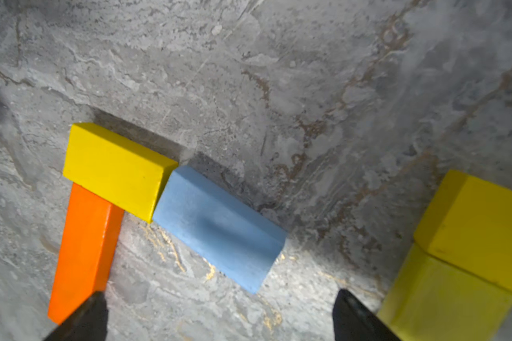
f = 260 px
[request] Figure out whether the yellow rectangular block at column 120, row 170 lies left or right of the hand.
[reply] Left.
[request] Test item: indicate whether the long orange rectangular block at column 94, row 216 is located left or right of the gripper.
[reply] Should be left.
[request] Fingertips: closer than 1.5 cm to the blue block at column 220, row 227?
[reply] no
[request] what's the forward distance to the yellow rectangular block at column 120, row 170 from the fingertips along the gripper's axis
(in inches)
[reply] The yellow rectangular block at column 120, row 170: 2.2 in.
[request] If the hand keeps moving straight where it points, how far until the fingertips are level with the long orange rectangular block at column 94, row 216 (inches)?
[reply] I'd say 2.1 in.
